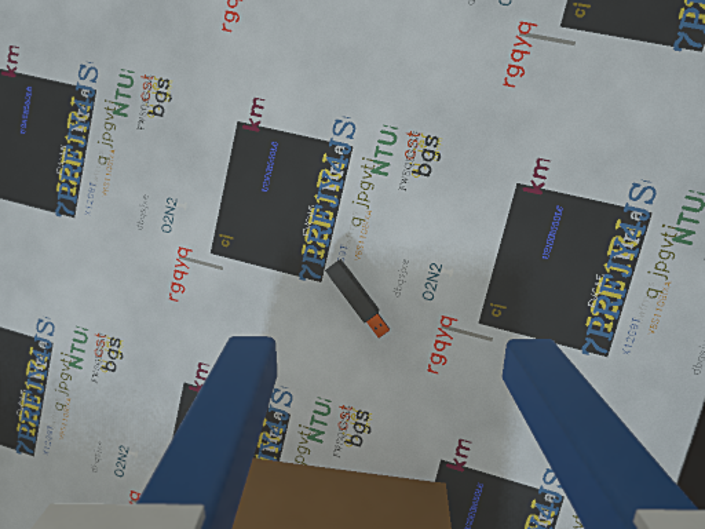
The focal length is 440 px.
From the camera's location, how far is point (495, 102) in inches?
9.55

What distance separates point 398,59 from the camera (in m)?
0.248

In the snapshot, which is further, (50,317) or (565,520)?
(50,317)

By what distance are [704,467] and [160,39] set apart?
2.780 ft

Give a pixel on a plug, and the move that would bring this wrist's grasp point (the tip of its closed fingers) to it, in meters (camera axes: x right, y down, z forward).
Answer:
(357,296), offset (-0.008, -0.008, 0.125)

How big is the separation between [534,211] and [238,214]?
0.172m

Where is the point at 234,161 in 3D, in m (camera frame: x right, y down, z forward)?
(-0.071, -0.062, 0.266)

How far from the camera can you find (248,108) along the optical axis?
26.2 centimetres

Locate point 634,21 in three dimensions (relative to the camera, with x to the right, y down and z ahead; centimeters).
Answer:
(14.7, -12.7, 23.0)

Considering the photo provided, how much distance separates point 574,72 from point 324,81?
137 mm

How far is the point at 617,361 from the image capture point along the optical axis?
0.798 feet

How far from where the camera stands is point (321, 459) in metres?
0.272

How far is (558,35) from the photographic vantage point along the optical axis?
23.6 cm

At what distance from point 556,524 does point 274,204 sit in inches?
9.79

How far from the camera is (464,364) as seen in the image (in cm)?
25.5

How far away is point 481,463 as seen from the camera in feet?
0.846

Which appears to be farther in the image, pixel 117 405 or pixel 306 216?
pixel 117 405

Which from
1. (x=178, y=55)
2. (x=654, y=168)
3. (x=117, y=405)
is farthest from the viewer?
(x=117, y=405)
